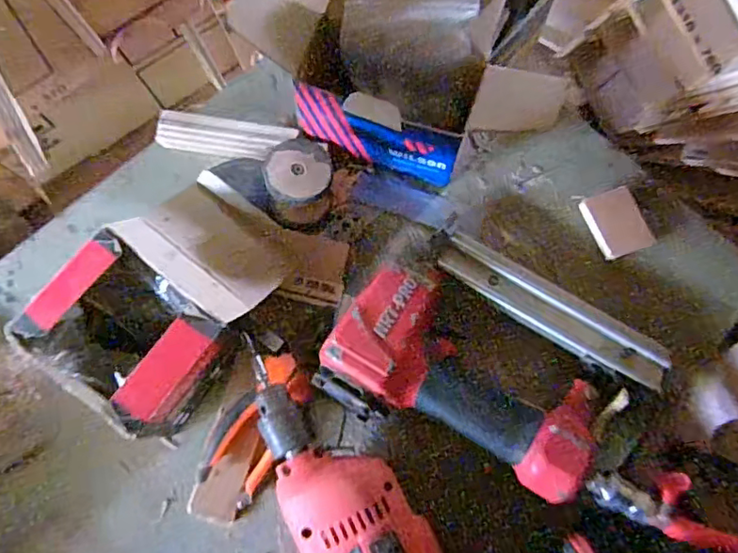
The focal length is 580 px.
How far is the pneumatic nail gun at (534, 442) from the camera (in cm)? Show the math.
Edge pixels: (320, 352), (672, 516)
Real size ≈ 28.7 cm
Size in pixels = √((672 - 320)² + (516 - 352)²) = 388 px
Distance from the camera = focal length × real size / size in pixels = 580 × 28.7 / 388 = 42.9 cm
